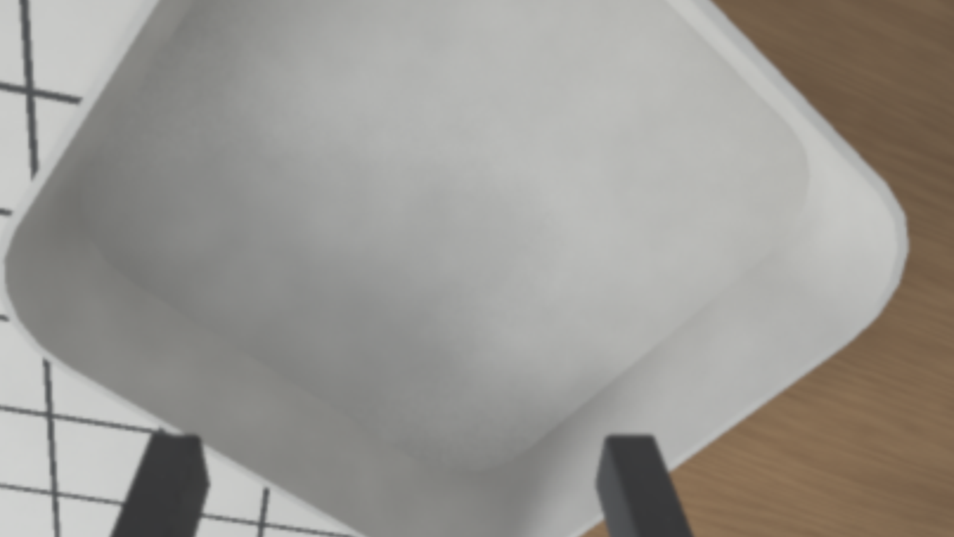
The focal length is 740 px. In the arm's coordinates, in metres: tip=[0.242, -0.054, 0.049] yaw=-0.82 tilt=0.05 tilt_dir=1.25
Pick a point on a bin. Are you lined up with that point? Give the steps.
Bin: pixel (436, 180)
Going straight down, the gripper lands at: (414, 186)
Gap right in the image ≈ 0.007 m
Gap up in the image ≈ 0.002 m
Image right, in the arm's axes = (cos(yaw), sin(yaw)) = (cos(-0.82), sin(-0.82)) = (0.682, -0.731)
Image up, in the arm's axes = (-sin(yaw), cos(yaw)) = (0.731, 0.682)
Move = gap right × image right + gap up × image up = 0.007 × (0.682, -0.731) + 0.002 × (0.731, 0.682) = (0.006, -0.004) m
Target = tip + move = (0.242, -0.054) + (0.006, -0.004) = (0.248, -0.058) m
Distance to move = √(0.006² + (-0.004)²) = 0.007 m
Lined up (within 0.02 m)? 0.007 < 0.02, so yes
